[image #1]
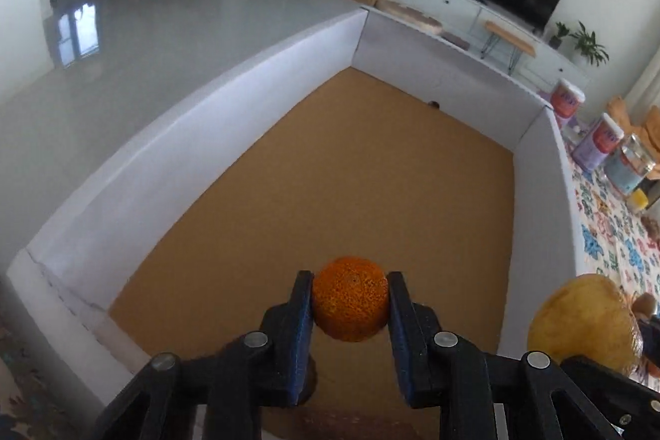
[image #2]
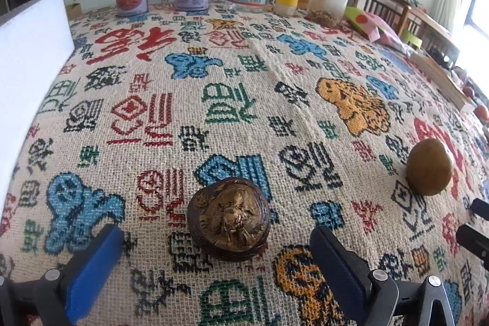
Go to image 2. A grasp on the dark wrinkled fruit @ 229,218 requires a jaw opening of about 3.9 cm.
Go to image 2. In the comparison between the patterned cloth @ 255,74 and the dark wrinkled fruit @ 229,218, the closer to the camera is the dark wrinkled fruit.
